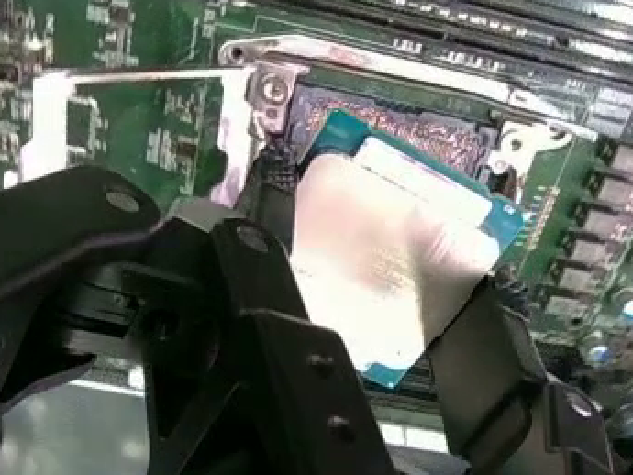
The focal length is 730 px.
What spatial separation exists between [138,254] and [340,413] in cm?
4.0

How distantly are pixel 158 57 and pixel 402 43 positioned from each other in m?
0.07

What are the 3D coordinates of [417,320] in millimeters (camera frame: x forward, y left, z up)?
(155, -22, -18)

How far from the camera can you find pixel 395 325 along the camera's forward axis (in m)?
0.15

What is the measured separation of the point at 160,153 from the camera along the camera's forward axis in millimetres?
220

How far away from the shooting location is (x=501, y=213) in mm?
144

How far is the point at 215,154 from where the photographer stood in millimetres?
220

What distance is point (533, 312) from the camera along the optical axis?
0.24m

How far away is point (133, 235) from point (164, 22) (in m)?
0.12

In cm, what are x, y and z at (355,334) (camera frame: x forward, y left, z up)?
(15.6, -0.8, -2.1)

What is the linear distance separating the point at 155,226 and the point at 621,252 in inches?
6.84

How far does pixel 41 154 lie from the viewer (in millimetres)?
170

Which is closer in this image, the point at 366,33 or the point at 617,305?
the point at 366,33

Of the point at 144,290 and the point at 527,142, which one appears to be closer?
the point at 144,290

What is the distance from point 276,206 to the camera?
0.13 metres

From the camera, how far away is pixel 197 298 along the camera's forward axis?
10.3cm

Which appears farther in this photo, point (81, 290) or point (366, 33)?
point (366, 33)

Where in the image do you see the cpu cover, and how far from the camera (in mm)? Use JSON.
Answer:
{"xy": [134, 121], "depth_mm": 216}
